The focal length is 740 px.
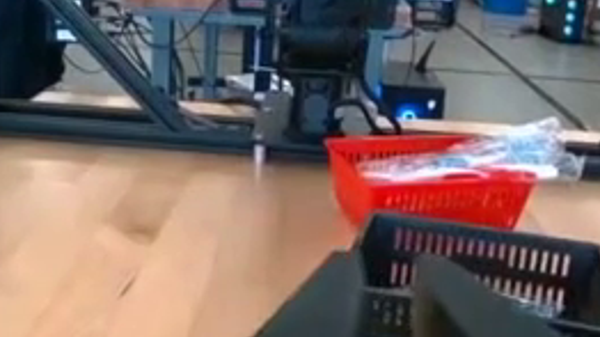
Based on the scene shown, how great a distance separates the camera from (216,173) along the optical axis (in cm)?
70.4

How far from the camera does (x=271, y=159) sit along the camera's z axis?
0.747 m

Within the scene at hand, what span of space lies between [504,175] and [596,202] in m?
0.185

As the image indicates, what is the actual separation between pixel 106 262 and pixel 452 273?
0.459 m

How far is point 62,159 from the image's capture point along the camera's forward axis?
71.1 centimetres

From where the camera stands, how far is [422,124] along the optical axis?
0.883m

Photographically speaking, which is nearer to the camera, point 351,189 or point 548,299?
point 548,299

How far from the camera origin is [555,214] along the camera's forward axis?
666 mm

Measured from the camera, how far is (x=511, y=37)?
16.426 feet

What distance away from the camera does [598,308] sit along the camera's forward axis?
1.415 ft

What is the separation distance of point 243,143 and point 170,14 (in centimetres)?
131.9

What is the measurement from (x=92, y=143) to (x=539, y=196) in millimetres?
449

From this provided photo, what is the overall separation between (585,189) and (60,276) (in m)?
0.502

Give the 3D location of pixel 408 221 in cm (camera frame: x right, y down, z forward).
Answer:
(7.2, 3.4, 48.8)

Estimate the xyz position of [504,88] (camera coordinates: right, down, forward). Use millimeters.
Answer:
(1108, -433, 3951)

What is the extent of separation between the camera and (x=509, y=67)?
14.459ft

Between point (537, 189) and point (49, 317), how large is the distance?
47.3cm

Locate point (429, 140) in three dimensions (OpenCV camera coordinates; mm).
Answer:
(111, -24, 631)

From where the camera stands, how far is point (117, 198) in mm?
636
